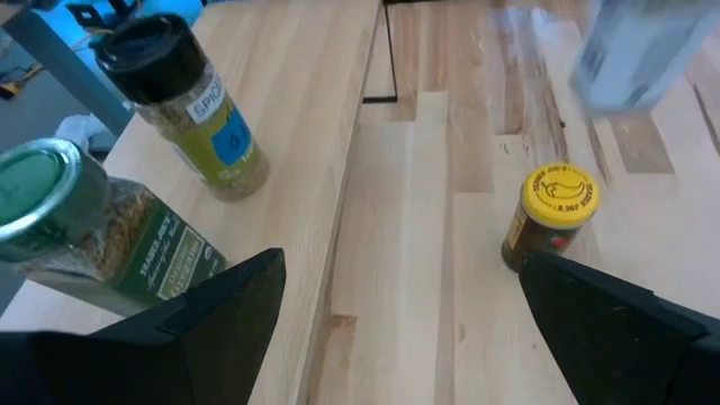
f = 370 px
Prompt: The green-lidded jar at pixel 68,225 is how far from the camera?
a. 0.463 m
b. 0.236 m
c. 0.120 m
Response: c. 0.120 m

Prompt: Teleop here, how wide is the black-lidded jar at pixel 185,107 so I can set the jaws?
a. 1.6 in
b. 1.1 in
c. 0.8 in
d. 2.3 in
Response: a. 1.6 in

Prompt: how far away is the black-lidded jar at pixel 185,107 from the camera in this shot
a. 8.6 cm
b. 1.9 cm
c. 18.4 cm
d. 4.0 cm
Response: c. 18.4 cm

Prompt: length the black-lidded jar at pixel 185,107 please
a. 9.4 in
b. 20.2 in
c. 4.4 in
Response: c. 4.4 in

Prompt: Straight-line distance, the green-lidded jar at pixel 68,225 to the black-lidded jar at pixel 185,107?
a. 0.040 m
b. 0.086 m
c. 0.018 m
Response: b. 0.086 m

